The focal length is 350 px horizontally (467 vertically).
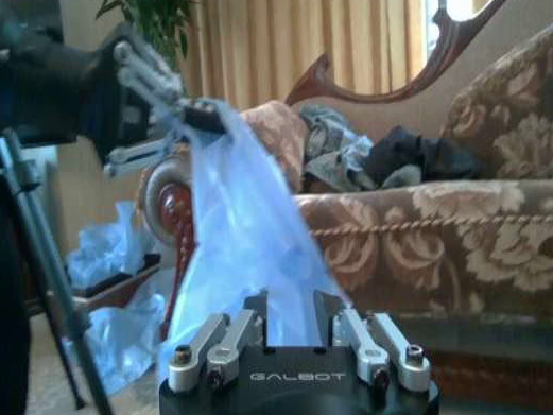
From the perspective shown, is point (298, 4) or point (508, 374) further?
point (298, 4)

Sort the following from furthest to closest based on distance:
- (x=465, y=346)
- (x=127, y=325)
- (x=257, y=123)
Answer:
(x=127, y=325) > (x=257, y=123) > (x=465, y=346)

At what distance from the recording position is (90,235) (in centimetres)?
160.6

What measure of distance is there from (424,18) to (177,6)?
1.522 meters

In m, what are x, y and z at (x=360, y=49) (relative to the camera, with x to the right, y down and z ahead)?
(0.572, -0.811, 2.362)

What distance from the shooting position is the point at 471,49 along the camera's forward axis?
1.613 m

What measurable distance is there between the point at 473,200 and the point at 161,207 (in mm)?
901

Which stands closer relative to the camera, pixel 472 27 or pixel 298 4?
pixel 472 27

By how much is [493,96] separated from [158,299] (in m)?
1.479

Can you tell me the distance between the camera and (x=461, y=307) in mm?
794

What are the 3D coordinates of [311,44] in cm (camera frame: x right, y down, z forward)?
(25.1, -88.5, 248.6)

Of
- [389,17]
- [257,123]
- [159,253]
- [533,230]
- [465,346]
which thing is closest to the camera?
[533,230]

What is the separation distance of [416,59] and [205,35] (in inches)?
62.46

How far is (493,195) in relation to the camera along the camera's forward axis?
2.702ft

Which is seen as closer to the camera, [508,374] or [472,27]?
[508,374]

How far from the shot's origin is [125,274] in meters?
1.578

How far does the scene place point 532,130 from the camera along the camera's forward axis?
1250 millimetres

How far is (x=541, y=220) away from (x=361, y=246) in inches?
15.06

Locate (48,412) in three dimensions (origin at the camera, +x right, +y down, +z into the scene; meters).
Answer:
(-0.763, 0.513, 1.144)

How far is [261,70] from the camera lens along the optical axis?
2.658 meters

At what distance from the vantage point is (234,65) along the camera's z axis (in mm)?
2709

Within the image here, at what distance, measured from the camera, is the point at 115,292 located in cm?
151.8

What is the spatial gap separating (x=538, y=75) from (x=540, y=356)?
843mm
